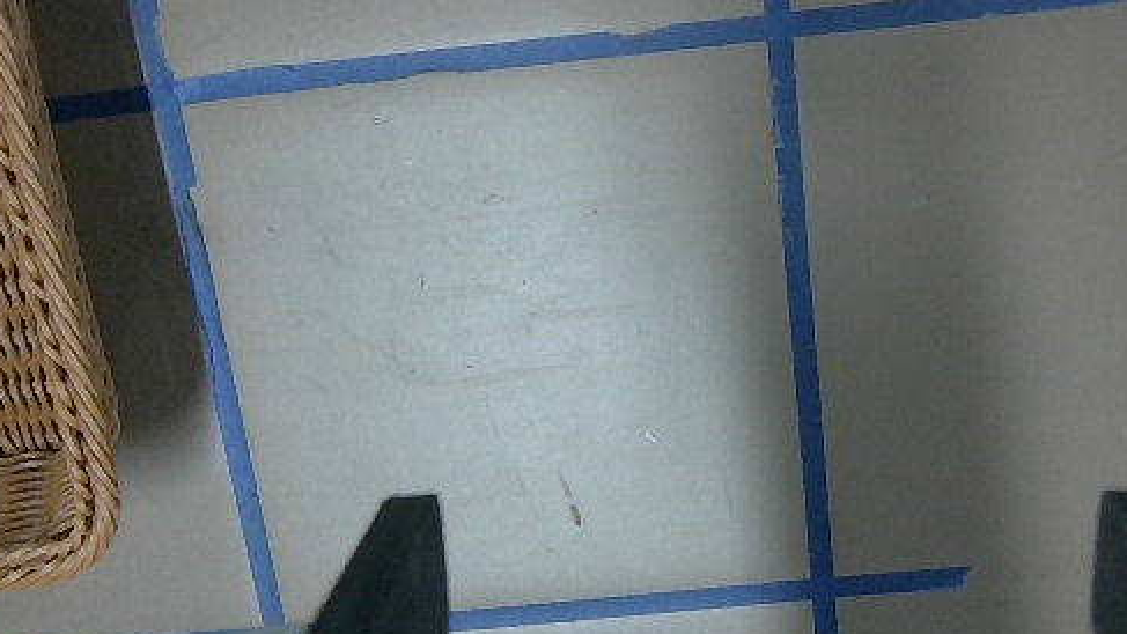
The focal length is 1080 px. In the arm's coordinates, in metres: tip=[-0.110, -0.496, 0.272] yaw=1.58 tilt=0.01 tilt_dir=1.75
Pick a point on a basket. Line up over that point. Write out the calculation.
Basket: pixel (26, 500)
Where the gripper would land: (731, 212)
Error right in the picture ≈ -0.272 m
Error up in the picture ≈ -0.103 m
Picture right, in the arm's axes = (cos(yaw), sin(yaw)) = (cos(1.58), sin(1.58)) = (-0.009, 1.000)
Picture up, in the arm's axes = (-sin(yaw), cos(yaw)) = (-1.000, -0.009)
Move = error right × picture right + error up × picture up = -0.272 × (-0.009, 1.000) + (-0.103) × (-1.000, -0.009) = (0.105, -0.271) m
Goal = tip + move = (-0.110, -0.496) + (0.105, -0.271) = (-0.005, -0.767) m
Length of the move = √(0.105² + (-0.271)²) = 0.291 m
Lined up to begin with (within 0.02 m)? 0.291 ≥ 0.02, so no
